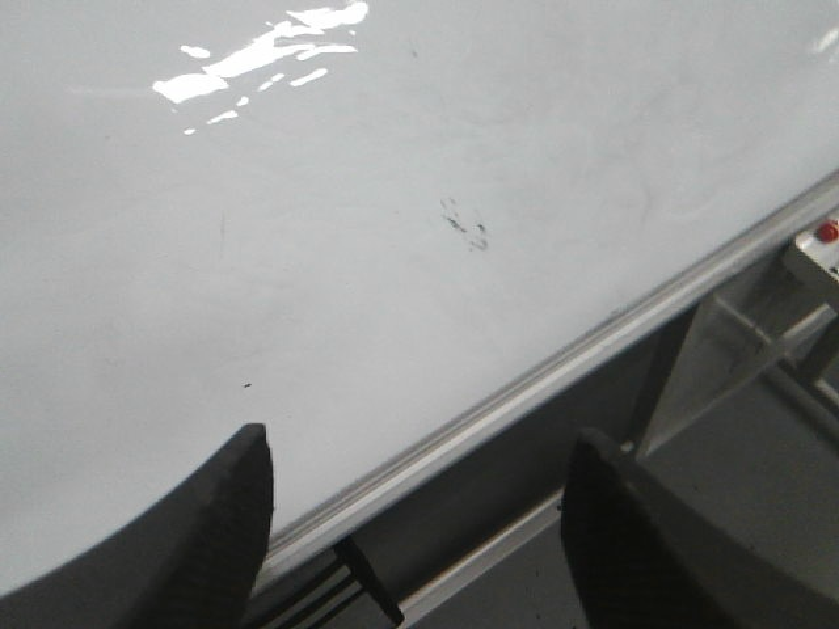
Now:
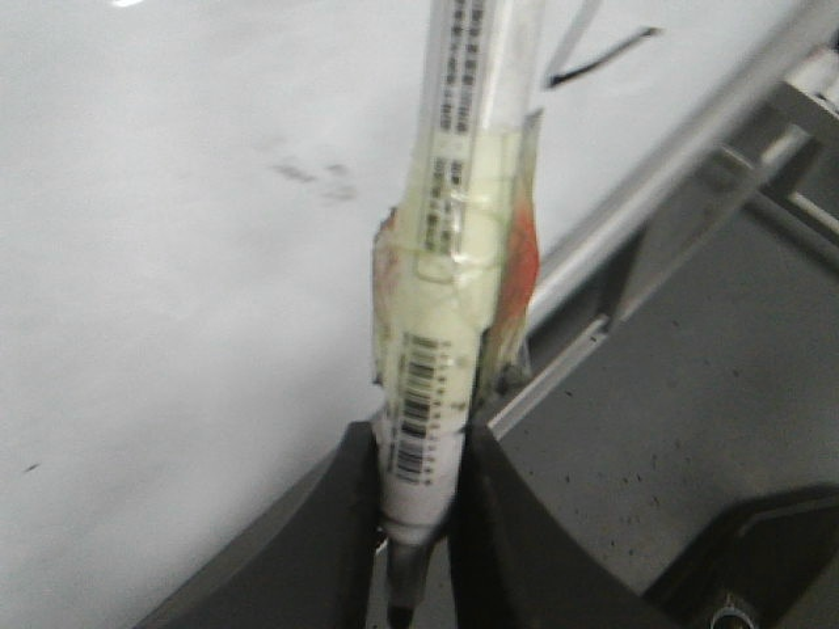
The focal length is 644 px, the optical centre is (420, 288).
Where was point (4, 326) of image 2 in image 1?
[272, 279]
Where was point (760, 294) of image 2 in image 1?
[782, 473]
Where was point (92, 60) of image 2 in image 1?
[366, 134]
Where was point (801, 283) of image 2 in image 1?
[822, 470]
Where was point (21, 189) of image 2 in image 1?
[309, 198]
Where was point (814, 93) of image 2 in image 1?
[829, 268]
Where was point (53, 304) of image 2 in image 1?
[301, 272]
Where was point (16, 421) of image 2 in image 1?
[256, 344]
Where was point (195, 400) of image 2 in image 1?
[358, 363]
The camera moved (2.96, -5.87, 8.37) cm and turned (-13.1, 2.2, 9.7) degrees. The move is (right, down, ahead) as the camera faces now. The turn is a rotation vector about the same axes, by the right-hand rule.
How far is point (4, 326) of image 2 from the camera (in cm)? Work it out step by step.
Same point in image 1: (272, 279)
Lens distortion: small
Corrected for the turn = (272, 279) rotated by (13.1, -2.2, -9.7) degrees = (229, 157)
Parallax in x = 229 - 4 = 225 px
Pixels from centre = 229 - 420 = -191 px
Depth = (focal length · move right - pixels from centre · move ahead) / parallax = (644 · 2.96 - (-191) · 8.37) / 225 = (1906.24 - (-1598.67)) / 225 = 3504.91 / 225 = 15.6 cm
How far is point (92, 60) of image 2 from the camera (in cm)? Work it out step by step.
Same point in image 1: (366, 134)
Lens distortion: small
Corrected for the turn = (366, 134) rotated by (13.1, -2.2, -9.7) degrees = (295, -19)
Parallax in x = 295 - 92 = 203 px
Pixels from centre = 295 - 420 = -125 px
Depth = (focal length · move right - pixels from centre · move ahead) / parallax = (644 · 2.96 - (-125) · 8.37) / 203 = (1906.24 - (-1046.25)) / 203 = 2952.49 / 203 = 14.5 cm
